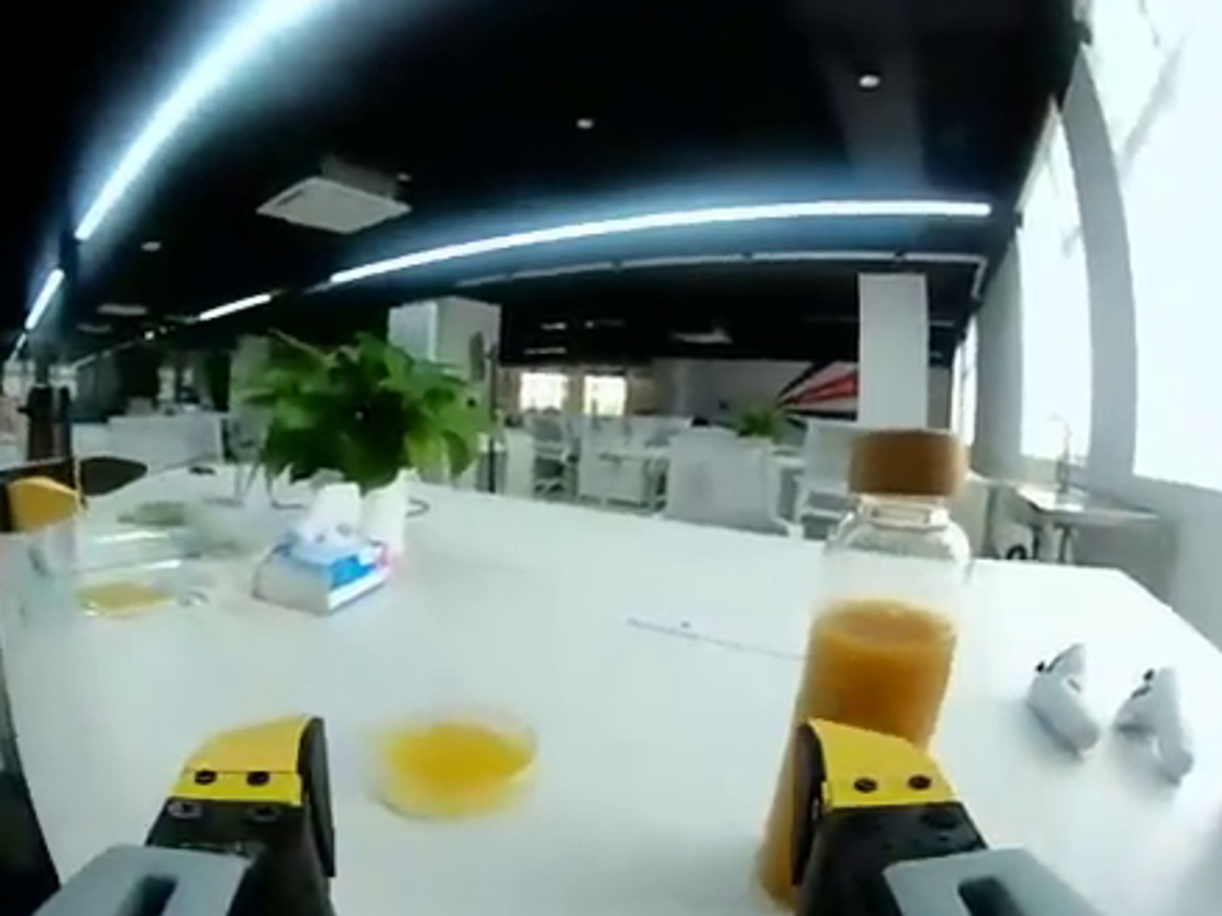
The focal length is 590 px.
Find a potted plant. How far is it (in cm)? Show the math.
Location: (366, 413)
Endpoints: (327, 477), (405, 355)
Size in pixels = √((405 − 327)² + (477 − 355)²) = 145 px
Real size ≈ 19.1 cm
Depth = focal length × real size / size in pixels = 590 × 19.1 / 145 = 77.7 cm
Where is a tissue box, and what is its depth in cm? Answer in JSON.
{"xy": [310, 577], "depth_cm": 56.2}
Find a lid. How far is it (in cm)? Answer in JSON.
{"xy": [892, 460], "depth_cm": 20.2}
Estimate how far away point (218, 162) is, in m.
3.25
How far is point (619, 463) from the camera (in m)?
4.62
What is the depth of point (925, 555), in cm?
19.3
